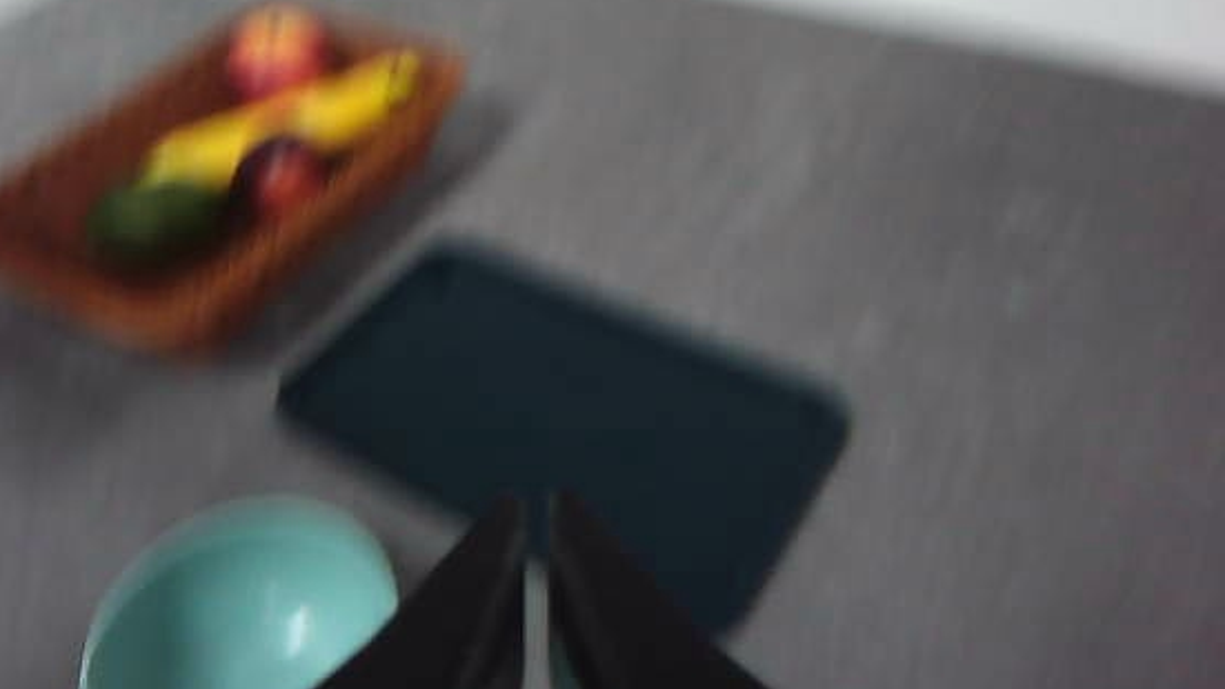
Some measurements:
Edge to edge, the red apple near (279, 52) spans 7.1cm.
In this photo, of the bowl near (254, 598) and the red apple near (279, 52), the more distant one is the red apple.
